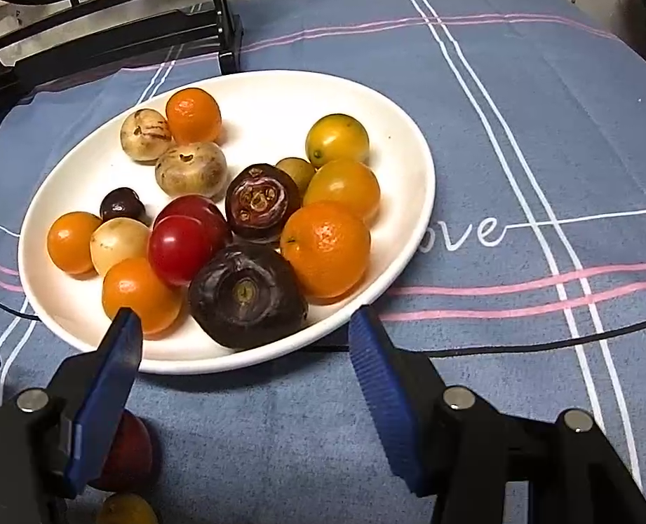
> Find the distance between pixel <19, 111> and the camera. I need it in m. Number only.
0.424
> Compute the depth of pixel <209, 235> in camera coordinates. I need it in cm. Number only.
18.4
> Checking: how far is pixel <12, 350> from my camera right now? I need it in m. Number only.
0.204
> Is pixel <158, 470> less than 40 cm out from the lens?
yes
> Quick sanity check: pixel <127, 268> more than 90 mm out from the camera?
yes
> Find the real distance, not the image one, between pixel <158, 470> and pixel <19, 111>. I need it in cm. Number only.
49.4
